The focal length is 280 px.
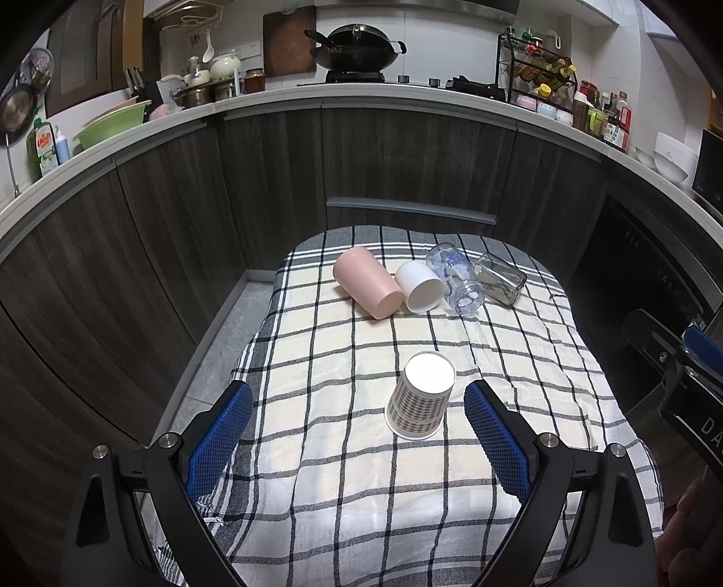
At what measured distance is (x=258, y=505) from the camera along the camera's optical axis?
0.216m

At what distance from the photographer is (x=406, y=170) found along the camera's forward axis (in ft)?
2.550

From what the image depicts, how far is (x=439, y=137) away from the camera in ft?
2.232

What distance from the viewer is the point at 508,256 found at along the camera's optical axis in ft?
1.840

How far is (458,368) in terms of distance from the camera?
1.182 feet

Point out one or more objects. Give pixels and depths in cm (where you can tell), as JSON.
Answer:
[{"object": "spice rack", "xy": [538, 75]}, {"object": "checked cloth", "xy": [344, 488], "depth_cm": 24.6}, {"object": "wok", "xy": [357, 48]}, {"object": "white counter", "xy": [361, 90], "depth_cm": 59.8}, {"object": "checked paper cup", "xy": [421, 395], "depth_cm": 24.0}, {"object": "white cup", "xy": [419, 286], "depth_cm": 39.7}]

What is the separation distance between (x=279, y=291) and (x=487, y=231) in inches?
29.37

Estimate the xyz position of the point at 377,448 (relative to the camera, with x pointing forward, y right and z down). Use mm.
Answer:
(281, 21, 159)

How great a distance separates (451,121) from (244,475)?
0.905 meters

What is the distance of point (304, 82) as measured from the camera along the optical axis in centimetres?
99.1

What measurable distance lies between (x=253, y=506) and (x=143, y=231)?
669 millimetres

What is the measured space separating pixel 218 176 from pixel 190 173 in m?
0.161

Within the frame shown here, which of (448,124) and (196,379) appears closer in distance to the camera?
(448,124)

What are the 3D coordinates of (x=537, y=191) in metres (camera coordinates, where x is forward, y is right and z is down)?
(0.722, 0.591, -0.379)

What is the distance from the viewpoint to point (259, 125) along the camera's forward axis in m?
0.708

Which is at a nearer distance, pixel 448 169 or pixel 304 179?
pixel 448 169

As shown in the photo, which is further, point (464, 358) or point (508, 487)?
point (464, 358)

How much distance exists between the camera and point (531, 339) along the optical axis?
39.3 centimetres
